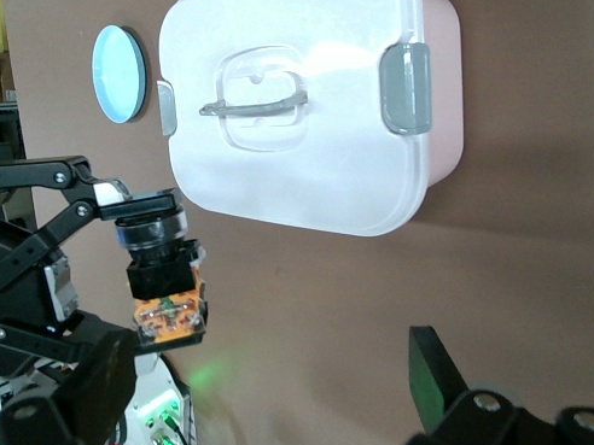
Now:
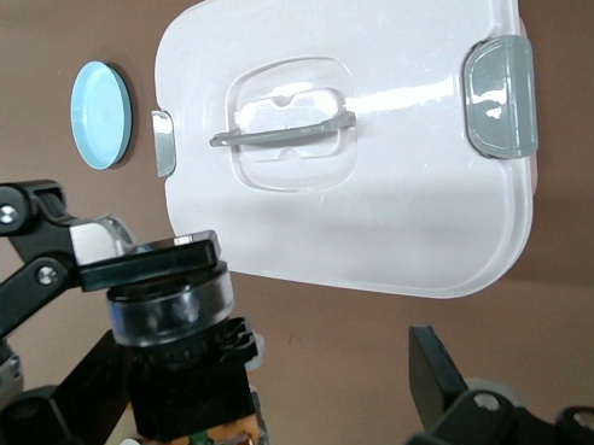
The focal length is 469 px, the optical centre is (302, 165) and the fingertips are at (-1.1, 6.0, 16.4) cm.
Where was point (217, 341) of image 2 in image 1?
[176, 249]
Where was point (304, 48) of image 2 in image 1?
[271, 39]
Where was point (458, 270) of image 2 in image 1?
[373, 215]
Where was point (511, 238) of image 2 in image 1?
[411, 192]
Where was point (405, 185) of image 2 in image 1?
[340, 150]
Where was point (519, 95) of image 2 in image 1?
[418, 88]
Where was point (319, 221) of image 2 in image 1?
[282, 175]
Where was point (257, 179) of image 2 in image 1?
[239, 140]
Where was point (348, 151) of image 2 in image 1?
[303, 122]
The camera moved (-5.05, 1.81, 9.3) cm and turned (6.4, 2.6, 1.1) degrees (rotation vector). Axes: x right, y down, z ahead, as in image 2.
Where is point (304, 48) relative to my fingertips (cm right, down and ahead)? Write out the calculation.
Match in image 1: (271, 39)
Lens distortion: small
Corrected for the turn = (271, 39) rotated by (-6.4, -2.6, -1.1) degrees = (249, 94)
Shift in x = 249 - 304 = -55 px
Pixels from centre = 249 - 302 = -53 px
Depth = (focal length · move right - pixels from centre · move ahead) / shift = (469 · (-5.05) - (-53) · 9.3) / (-55) = (-2368.45 - (-492.9)) / (-55) = -1875.55 / (-55) = 34.1 cm
Right of the camera = (x - centre x) · depth / focal length = (304 - 302) · 34.1 / 469 = 0.1 cm
Down from the camera = (y - centre y) · depth / focal length = (48 - 165) · 34.1 / 469 = -8.5 cm
Offset = (right, down, depth) - fingertips = (0.1, -8.5, 34.1) - (-1.1, 6.0, 16.4) = (1.2, -14.5, 17.7) cm
Between the fingers? no
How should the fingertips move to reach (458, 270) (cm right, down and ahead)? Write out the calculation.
Match in image 1: (373, 215)
Lens distortion: small
Corrected for the turn = (373, 215) rotated by (-6.4, -2.6, -1.1) degrees = (354, 267)
Shift in x = 354 - 458 = -104 px
Pixels from centre = 354 - 302 = 52 px
Depth = (focal length · move right - pixels from centre · move ahead) / shift = (469 · (-5.05) - 52 · 9.3) / (-104) = (-2368.45 - 483.6) / (-104) = -2852.05 / (-104) = 27.4 cm
Right of the camera = (x - centre x) · depth / focal length = (458 - 302) · 27.4 / 469 = 9.1 cm
Down from the camera = (y - centre y) · depth / focal length = (270 - 165) · 27.4 / 469 = 6.1 cm
Offset = (right, down, depth) - fingertips = (9.1, 6.1, 27.4) - (-1.1, 6.0, 16.4) = (10.2, 0.1, 11.0) cm
Between the fingers? no
